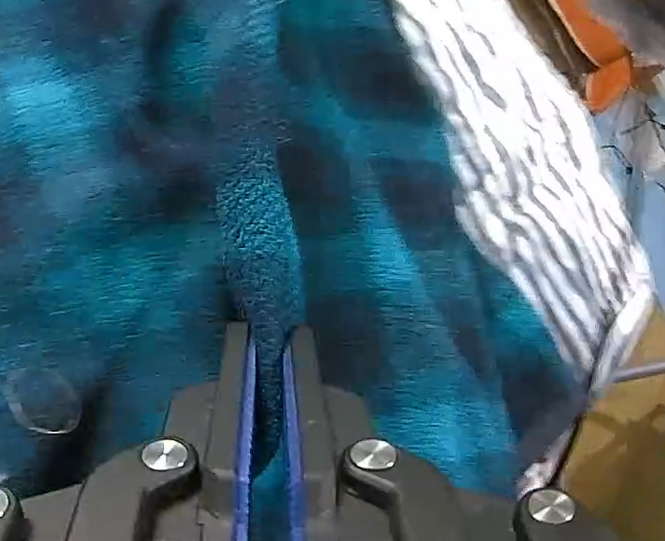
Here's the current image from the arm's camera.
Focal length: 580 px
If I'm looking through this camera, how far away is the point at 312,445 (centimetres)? 9.2 cm
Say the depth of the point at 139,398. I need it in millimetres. 123 mm
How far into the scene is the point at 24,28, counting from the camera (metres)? 0.127 m
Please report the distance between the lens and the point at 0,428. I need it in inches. 4.0 in
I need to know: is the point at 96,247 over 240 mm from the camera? no
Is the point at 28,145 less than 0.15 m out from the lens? yes
